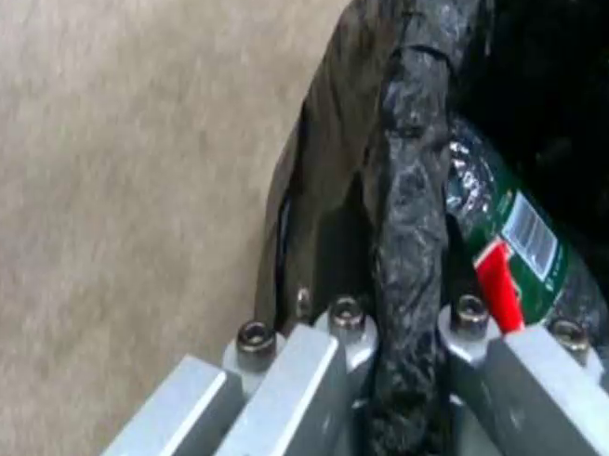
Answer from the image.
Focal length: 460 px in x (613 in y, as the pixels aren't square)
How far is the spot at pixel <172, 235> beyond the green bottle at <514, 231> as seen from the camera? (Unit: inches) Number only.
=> 7.0
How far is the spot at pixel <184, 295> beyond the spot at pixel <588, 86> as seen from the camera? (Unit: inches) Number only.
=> 6.5
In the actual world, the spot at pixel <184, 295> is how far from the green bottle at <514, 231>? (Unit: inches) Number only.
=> 10.0
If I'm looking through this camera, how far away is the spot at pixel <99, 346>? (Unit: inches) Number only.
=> 13.3
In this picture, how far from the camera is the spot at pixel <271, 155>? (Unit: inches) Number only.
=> 16.1
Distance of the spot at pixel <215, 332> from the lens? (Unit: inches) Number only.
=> 14.2
